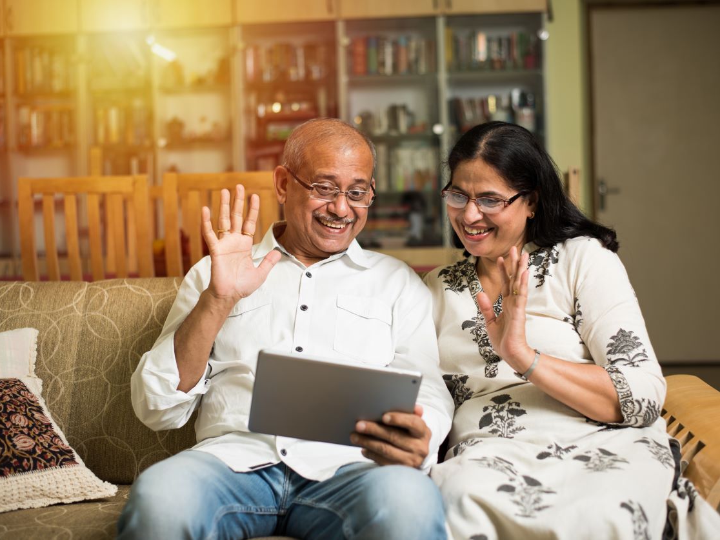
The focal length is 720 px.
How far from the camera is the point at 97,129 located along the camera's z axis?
4706 mm

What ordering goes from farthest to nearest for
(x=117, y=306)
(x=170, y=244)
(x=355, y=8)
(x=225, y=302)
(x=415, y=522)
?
(x=355, y=8) > (x=170, y=244) > (x=117, y=306) > (x=225, y=302) > (x=415, y=522)

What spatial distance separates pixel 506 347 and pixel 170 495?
26.0 inches

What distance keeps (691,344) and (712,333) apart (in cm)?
15

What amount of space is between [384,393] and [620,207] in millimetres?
3972

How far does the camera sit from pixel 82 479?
59.6 inches

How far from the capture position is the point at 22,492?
1444 millimetres

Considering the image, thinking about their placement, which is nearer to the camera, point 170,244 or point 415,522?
point 415,522

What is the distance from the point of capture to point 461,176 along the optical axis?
1.60m

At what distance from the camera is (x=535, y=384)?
4.57ft

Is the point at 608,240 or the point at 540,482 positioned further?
the point at 608,240

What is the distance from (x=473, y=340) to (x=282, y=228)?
55 centimetres

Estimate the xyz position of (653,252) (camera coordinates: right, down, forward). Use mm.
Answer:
(1928, -114, 4735)

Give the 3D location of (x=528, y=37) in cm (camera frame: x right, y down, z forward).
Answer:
(104, -144, 446)

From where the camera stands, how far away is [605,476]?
4.08 feet

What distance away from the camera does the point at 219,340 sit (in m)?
1.57

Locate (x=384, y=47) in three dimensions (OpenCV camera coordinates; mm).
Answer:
(152, -1401, 4547)

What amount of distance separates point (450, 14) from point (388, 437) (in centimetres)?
371

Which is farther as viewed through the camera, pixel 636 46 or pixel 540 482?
pixel 636 46

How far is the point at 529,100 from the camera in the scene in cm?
445

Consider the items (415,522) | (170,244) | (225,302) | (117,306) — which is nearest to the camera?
(415,522)

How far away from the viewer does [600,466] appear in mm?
1287

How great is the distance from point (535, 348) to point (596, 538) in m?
0.45
